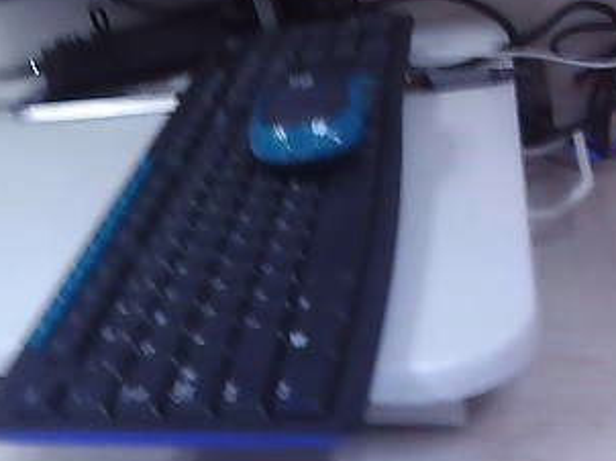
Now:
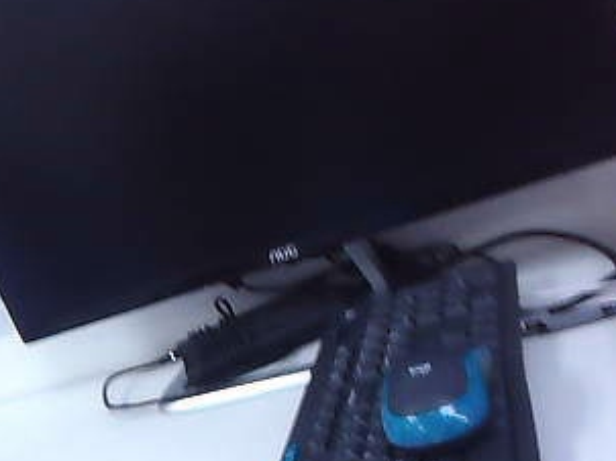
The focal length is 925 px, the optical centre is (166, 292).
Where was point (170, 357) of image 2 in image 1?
[31, 69]
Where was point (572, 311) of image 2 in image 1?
[459, 71]
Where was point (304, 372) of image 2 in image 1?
[173, 100]
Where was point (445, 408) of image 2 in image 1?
[318, 126]
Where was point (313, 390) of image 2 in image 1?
[179, 112]
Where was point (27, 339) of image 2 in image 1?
out of view
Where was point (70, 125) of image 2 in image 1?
out of view
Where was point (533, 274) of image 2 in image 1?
[427, 37]
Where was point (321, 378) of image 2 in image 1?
[191, 97]
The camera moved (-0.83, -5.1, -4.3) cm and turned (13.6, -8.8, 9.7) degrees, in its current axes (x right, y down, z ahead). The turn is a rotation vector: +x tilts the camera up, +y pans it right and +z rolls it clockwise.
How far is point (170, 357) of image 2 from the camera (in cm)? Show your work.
Same point in image 1: (31, 69)
Lens distortion: small
Without the rotation = (31, 69) rotated by (-13.6, 8.8, -9.7) degrees = (160, 306)
Shift in y = 306 − 357 = -51 px
Pixels from centre = 306 − 292 = 14 px
Depth = (focal length × move down − pixels from centre × move ahead) / shift = (925 × (-5.1) − 14 × (-4.3)) / (-51) = (-4717.5 − (-60.2)) / (-51) = -4657.3 / (-51) = 91.3 cm
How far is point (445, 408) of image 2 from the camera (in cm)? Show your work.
Same point in image 1: (318, 126)
Lens distortion: small
Without the rotation = (318, 126) rotated by (-13.6, 8.8, -9.7) degrees = (452, 309)
Shift in y = 309 − 408 = -99 px
Pixels from centre = 309 − 292 = 17 px
Depth = (focal length × move down − pixels from centre × move ahead) / shift = (925 × (-5.1) − 17 × (-4.3)) / (-99) = (-4717.5 − (-73.1)) / (-99) = -4644.4 / (-99) = 46.9 cm
